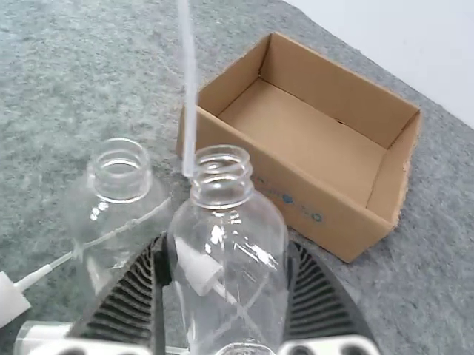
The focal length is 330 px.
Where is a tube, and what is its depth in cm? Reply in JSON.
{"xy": [187, 80], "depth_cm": 31.2}
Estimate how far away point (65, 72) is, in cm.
28.3
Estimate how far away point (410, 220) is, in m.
0.279
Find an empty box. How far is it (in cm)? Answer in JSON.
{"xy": [296, 199], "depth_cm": 21.6}
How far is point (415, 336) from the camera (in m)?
0.220
